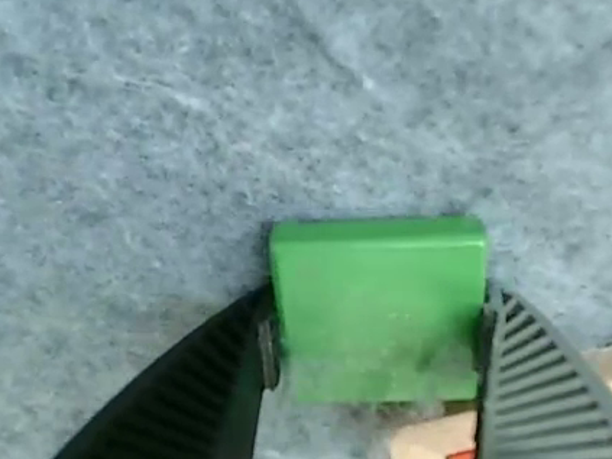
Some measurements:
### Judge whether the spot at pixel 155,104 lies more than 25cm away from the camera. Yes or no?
no

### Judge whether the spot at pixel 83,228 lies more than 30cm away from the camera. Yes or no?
no

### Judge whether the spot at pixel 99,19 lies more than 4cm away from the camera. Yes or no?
yes

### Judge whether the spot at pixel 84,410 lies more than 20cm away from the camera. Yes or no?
no

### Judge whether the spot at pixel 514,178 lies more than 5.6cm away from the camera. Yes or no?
yes

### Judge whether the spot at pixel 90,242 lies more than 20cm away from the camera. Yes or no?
no

